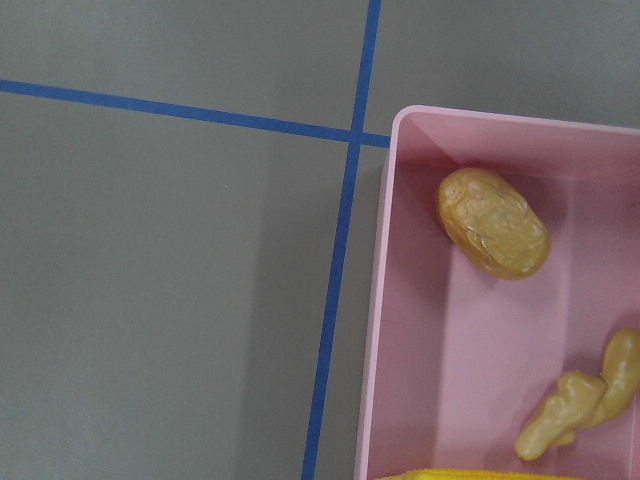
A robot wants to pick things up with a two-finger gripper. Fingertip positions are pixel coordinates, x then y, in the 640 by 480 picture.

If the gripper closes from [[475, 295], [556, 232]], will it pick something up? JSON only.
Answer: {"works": true}

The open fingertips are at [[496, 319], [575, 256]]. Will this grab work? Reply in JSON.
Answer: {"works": false, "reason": "misses"}

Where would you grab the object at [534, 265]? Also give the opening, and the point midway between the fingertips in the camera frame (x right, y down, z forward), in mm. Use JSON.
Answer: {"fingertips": [[436, 256], [538, 207]], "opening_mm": 90, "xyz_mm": [131, -9, 366]}

